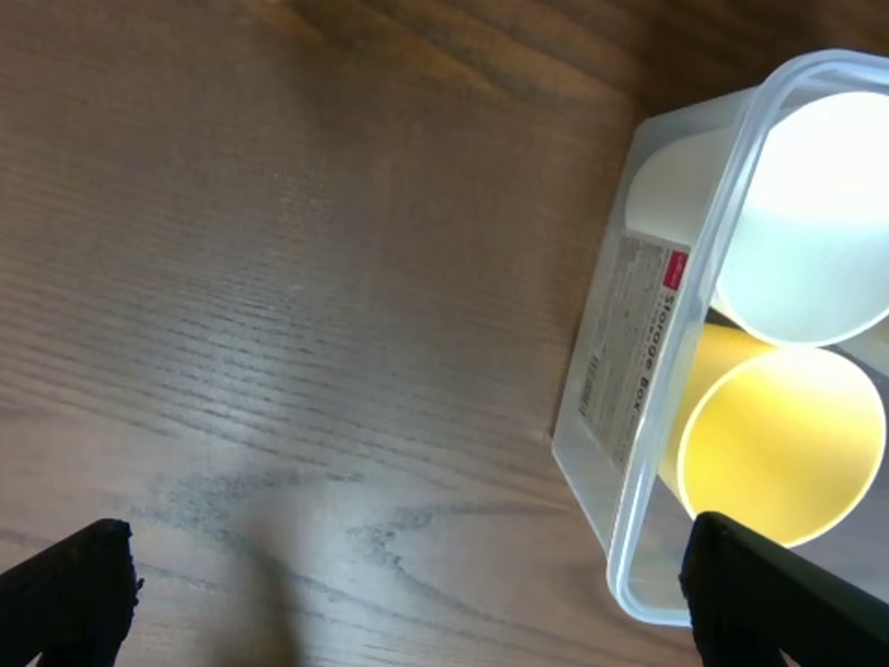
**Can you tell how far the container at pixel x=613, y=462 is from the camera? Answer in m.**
0.212

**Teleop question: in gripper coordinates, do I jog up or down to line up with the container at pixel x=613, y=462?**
down

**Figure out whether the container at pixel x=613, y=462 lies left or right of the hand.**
right

